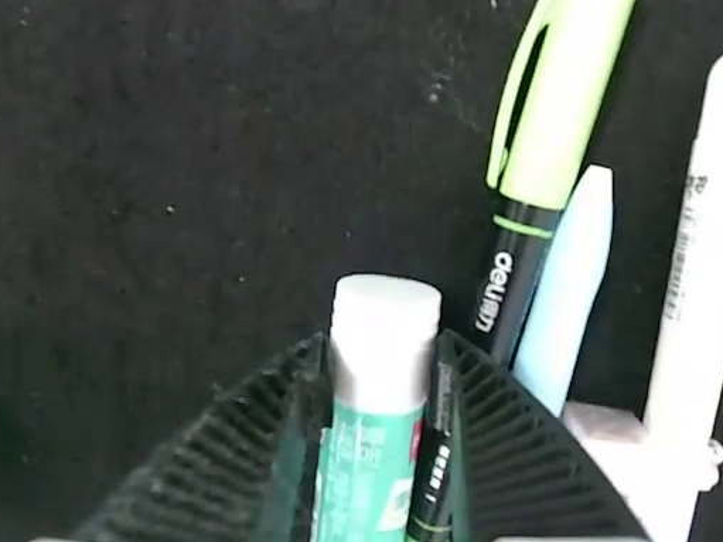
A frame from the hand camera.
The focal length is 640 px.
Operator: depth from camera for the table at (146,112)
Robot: ~13.1 cm
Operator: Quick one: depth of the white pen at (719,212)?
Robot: ~11.8 cm
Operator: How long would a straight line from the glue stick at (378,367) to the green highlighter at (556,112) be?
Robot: ~5.7 cm
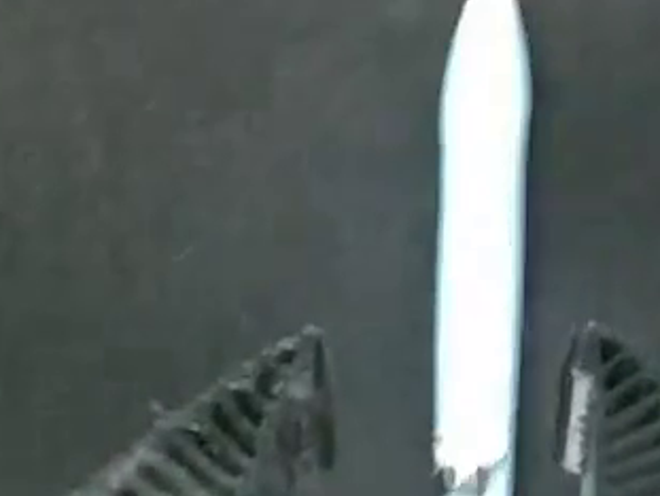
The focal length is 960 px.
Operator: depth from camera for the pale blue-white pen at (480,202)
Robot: ~15.6 cm
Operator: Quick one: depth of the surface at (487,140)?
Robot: ~15.5 cm
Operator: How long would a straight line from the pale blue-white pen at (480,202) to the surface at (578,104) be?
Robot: ~2.3 cm
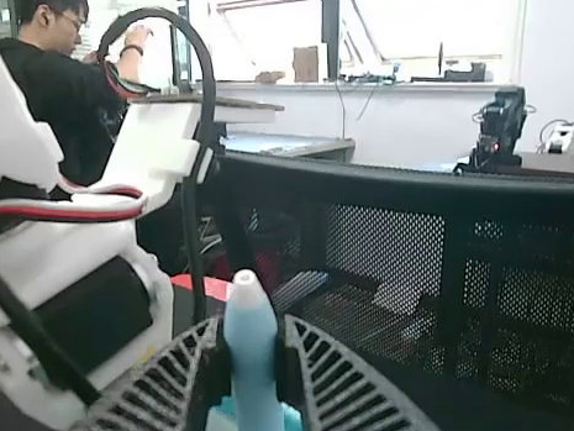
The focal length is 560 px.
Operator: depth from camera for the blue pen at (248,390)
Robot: ~12.9 cm
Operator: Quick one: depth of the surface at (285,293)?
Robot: ~60.0 cm
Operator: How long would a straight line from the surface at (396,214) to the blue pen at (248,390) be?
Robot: ~38.3 cm
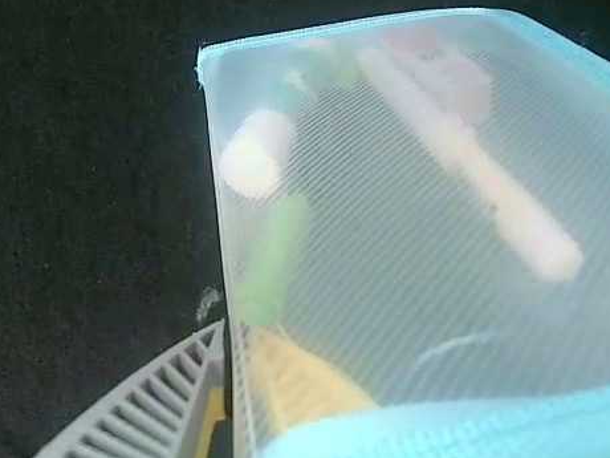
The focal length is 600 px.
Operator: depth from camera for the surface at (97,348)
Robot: ~27.3 cm
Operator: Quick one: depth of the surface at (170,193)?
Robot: ~26.9 cm
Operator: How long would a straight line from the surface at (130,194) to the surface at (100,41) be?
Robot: ~6.7 cm
